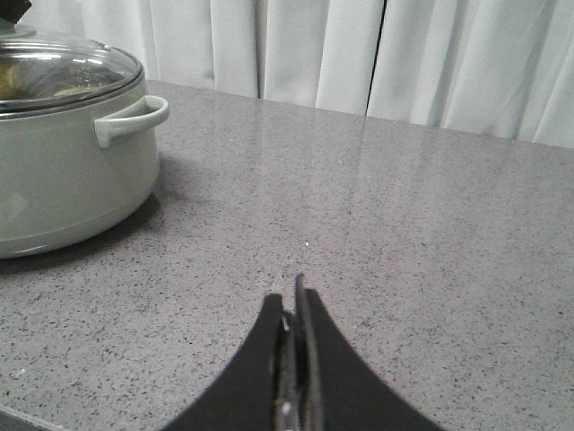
the spot at pixel <442, 305> distance to camera (centimeters): 37.0
range the spot at pixel <476, 146> to the spot at pixel <29, 152> (centimeters): 60.0
line length the spot at pixel <501, 209> to the spot at pixel <442, 305> (centimeters): 20.6
the spot at pixel <501, 209> depth beyond the spot at pixel <198, 268> (centimeters): 12.9
lens-to-spot at pixel <476, 146> distance (centimeters): 68.1
